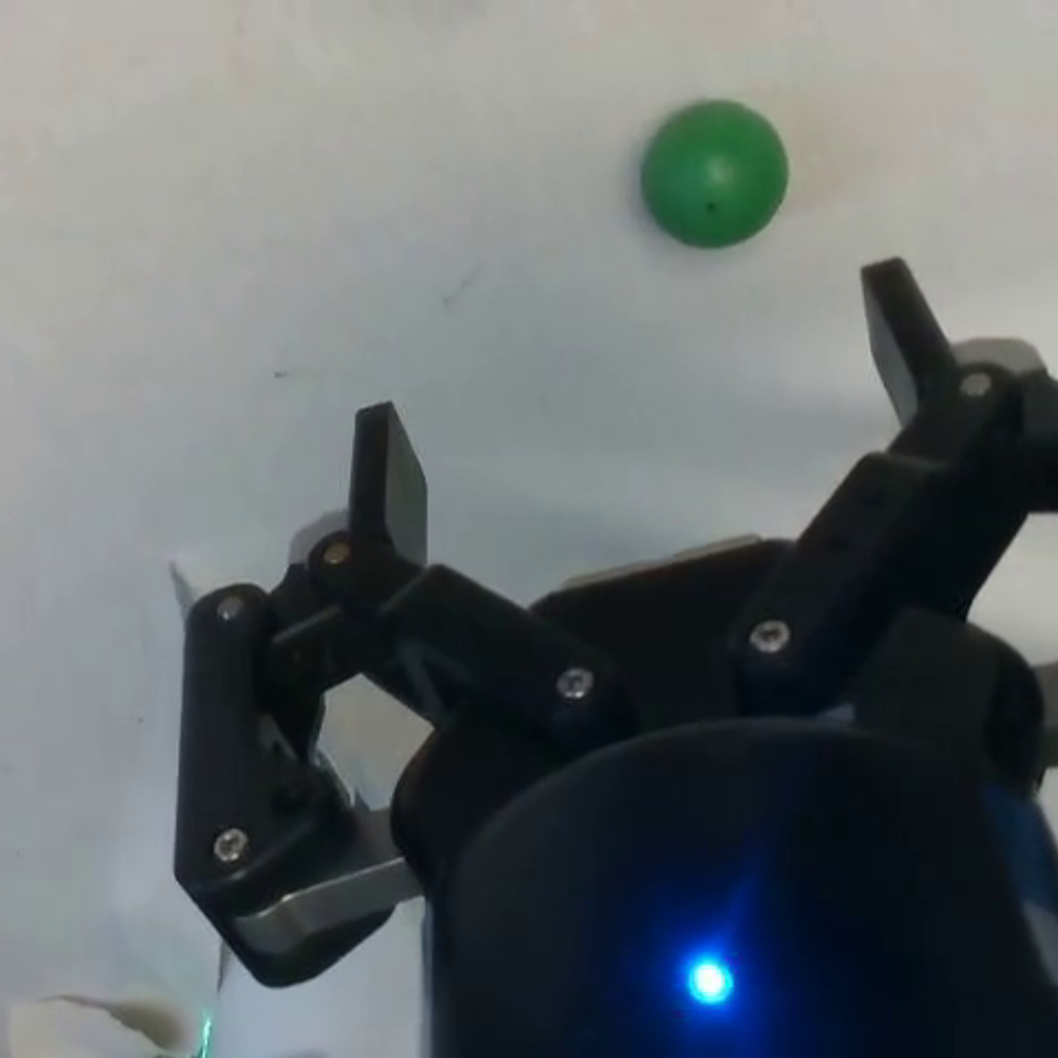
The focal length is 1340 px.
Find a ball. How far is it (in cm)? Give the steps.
Location: (715, 170)
Edge pixels: (640, 174), (787, 174)
Apparent size = 787 - 640 = 147 px
Actual size ≈ 4.4 cm
Depth = focal length * actual size / apparent size = 1340 * 4.4 / 147 = 40.1 cm
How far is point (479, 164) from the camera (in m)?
0.438
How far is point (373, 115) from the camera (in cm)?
42.9
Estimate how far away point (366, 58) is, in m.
0.418
